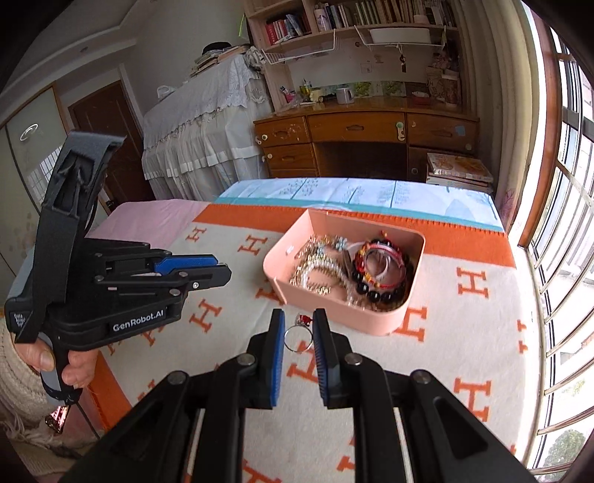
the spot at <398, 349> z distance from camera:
0.20 m
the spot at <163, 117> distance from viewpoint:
1.50 m
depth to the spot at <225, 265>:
0.18 m
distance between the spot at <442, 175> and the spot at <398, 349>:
0.69 m
